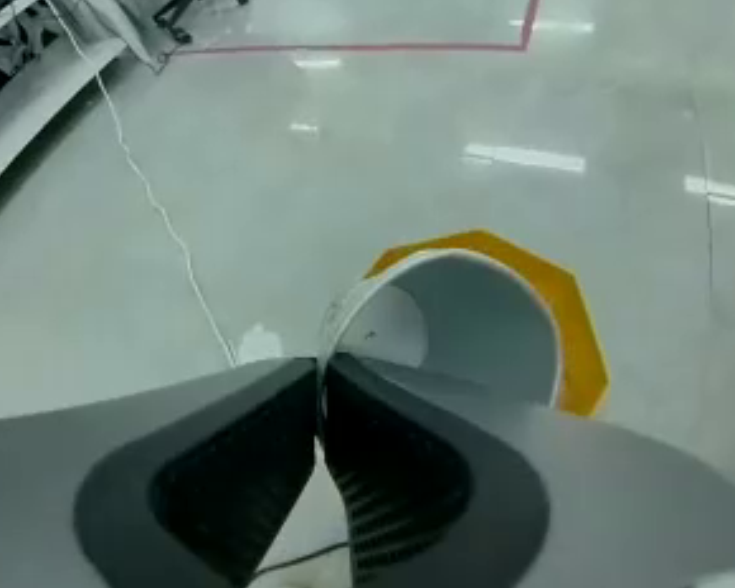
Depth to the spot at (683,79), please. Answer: 65.5 cm.
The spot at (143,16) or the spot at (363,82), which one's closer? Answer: The spot at (363,82).
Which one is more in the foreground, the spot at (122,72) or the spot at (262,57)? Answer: The spot at (262,57).
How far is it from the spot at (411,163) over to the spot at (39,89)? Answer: 190.7 cm.
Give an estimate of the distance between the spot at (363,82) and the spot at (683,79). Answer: 80.4 cm.
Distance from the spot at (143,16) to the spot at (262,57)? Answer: 132.8 cm.
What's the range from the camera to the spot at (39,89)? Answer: 130.9 cm.
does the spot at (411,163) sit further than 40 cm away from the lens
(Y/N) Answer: Y.
